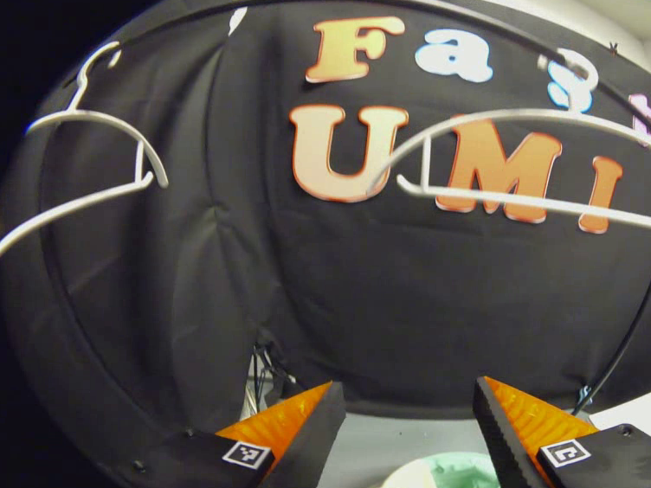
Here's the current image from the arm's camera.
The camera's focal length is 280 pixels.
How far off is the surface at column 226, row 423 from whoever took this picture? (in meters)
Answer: 0.801 meters
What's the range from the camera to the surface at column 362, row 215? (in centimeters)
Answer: 77.2 centimeters
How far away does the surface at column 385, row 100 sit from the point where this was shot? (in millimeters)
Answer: 661 millimeters
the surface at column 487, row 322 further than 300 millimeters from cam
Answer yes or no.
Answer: Yes
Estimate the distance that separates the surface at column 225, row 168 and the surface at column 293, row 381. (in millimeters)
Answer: 981 millimeters
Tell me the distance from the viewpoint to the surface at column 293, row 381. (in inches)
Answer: 42.8 inches
